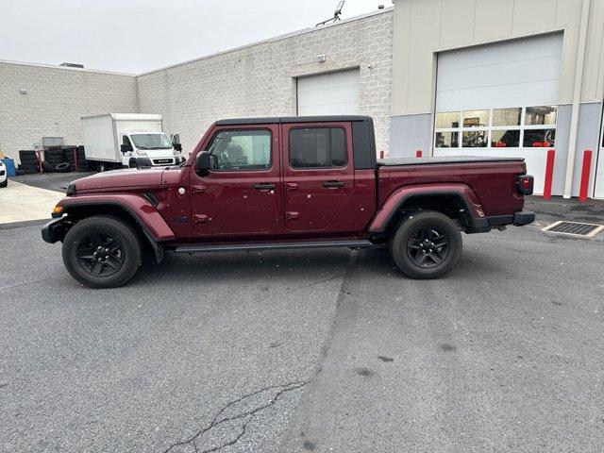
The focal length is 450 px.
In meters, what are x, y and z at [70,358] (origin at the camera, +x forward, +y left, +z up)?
(3.50, 1.82, -1.04)

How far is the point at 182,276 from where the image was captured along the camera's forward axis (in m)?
5.57

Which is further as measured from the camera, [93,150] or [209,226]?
[93,150]

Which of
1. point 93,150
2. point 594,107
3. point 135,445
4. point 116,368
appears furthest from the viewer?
point 93,150

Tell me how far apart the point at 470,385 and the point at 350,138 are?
10.1 ft

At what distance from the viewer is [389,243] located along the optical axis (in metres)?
5.30

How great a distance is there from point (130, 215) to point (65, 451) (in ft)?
10.4

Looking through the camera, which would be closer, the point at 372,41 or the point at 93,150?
the point at 372,41

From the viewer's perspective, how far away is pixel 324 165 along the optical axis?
16.9 ft

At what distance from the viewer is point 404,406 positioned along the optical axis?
2.79 meters

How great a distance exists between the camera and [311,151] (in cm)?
518

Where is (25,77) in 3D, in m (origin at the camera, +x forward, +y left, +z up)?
(25.59, 15.86, 8.54)

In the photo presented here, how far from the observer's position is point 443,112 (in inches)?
550

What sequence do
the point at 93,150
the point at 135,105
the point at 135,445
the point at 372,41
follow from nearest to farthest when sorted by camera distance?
1. the point at 135,445
2. the point at 372,41
3. the point at 93,150
4. the point at 135,105

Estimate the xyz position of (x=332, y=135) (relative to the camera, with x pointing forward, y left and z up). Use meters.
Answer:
(5.20, -0.36, 1.06)

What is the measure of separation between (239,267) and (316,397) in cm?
319

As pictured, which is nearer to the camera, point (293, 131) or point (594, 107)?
point (293, 131)

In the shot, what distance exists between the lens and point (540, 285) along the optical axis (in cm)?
500

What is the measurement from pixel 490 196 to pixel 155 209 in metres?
3.85

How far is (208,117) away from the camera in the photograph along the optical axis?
22.9 m

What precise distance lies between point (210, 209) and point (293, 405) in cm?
280

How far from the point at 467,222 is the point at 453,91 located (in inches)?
380

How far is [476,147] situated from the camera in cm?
1330
